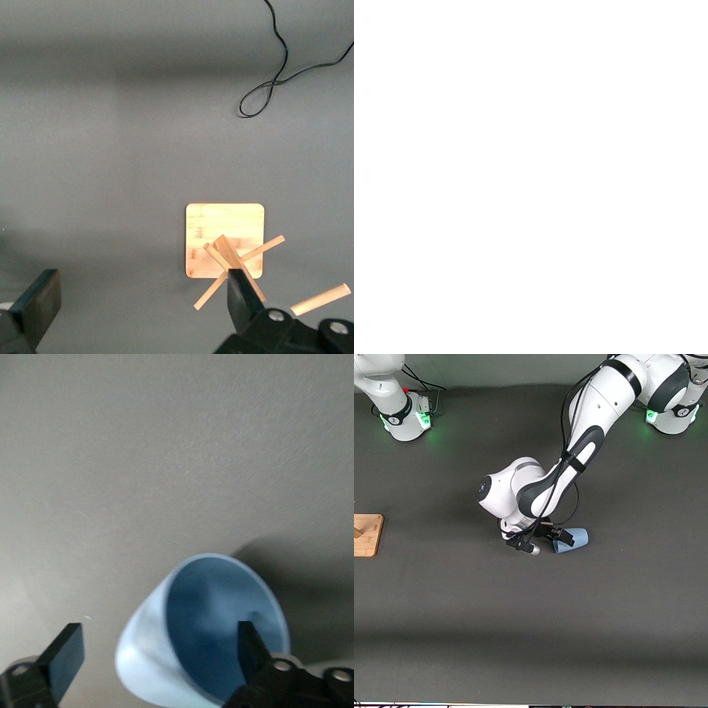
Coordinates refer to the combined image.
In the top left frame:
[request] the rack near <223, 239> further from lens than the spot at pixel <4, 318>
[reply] Yes.
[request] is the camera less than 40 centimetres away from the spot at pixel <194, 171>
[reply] No.
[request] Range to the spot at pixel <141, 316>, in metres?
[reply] 0.624 metres.
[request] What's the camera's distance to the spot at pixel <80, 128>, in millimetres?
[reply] 586 millimetres.
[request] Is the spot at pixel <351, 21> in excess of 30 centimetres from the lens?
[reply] Yes.
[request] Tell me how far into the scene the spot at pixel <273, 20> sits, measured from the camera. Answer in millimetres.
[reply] 574 millimetres.
